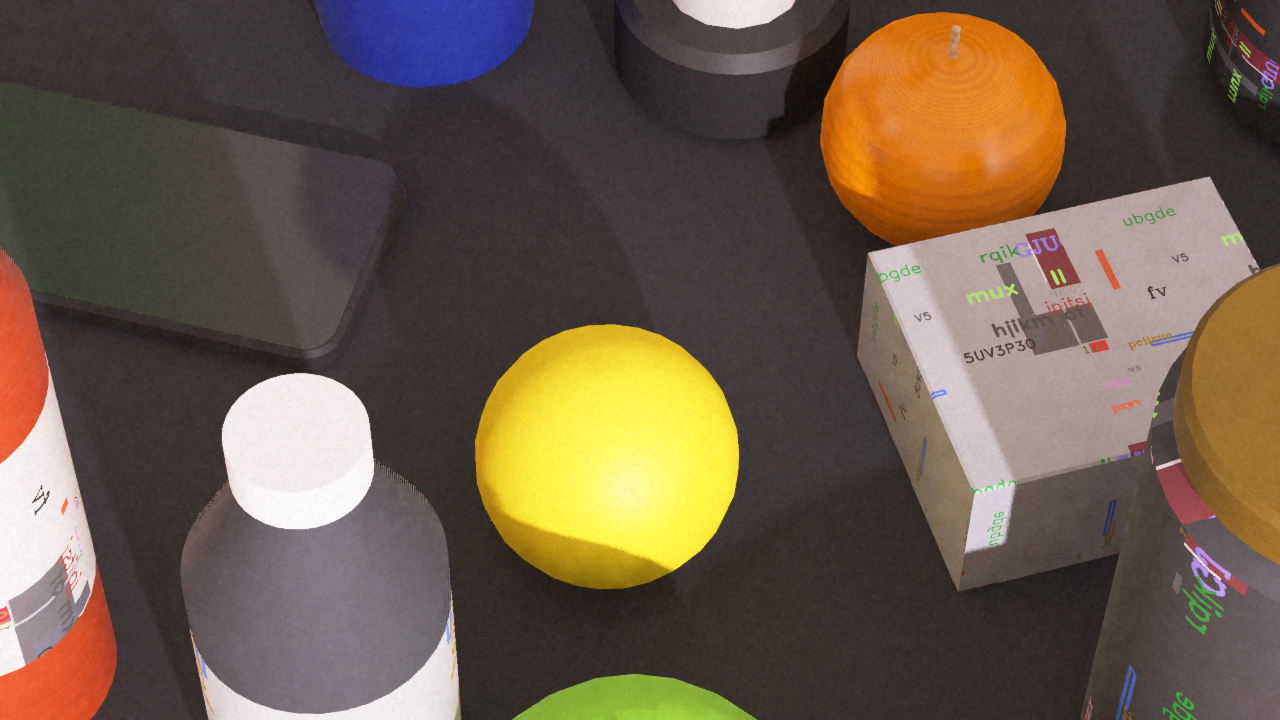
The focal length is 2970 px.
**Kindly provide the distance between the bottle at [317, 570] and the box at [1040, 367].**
223 millimetres

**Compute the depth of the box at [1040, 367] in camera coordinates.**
753 millimetres

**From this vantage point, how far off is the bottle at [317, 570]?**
613 millimetres

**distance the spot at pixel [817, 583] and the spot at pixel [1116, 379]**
93 millimetres

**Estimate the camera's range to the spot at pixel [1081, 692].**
748 millimetres

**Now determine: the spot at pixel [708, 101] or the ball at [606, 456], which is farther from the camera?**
the spot at pixel [708, 101]

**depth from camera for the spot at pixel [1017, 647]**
756 millimetres

